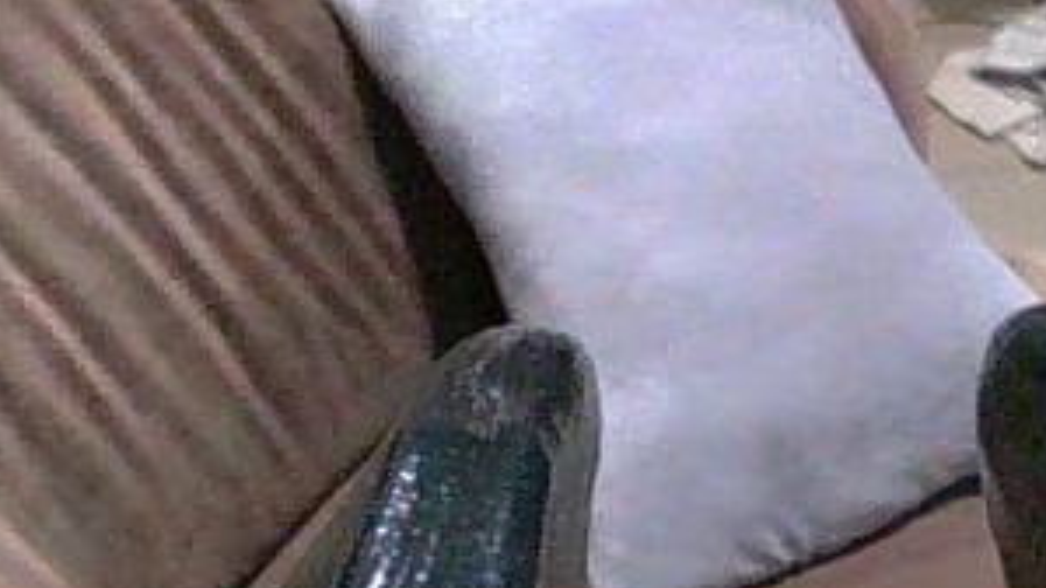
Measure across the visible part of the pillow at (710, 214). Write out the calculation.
Real size ≈ 22.2 cm
Edges: (504, 300), (905, 134)
Size in pixels = √((905 − 504)² + (300 − 134)²) = 434 px
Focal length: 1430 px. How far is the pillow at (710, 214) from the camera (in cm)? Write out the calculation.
Depth = focal length × real size / size in pixels = 1430 × 22.2 / 434 = 73.1 cm
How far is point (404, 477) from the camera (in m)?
0.07
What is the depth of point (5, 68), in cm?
67.5
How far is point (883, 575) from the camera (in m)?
0.67
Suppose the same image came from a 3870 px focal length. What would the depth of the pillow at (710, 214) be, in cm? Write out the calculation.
Depth = focal length × real size / size in pixels = 3870 × 22.2 / 434 = 198.0 cm
